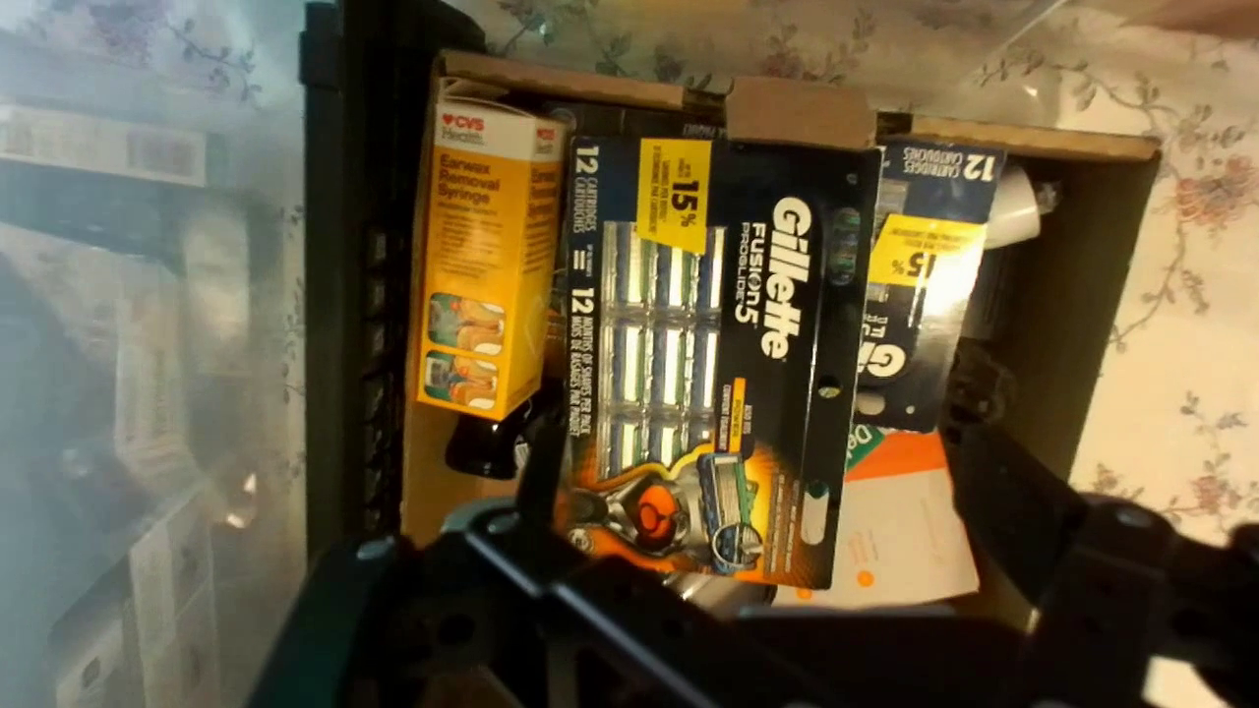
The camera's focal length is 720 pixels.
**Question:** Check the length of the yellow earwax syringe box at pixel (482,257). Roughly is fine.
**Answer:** 13 cm

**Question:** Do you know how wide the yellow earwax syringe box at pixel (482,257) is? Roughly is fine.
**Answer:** 6 cm

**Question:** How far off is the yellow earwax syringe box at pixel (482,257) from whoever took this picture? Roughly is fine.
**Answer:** 30 cm

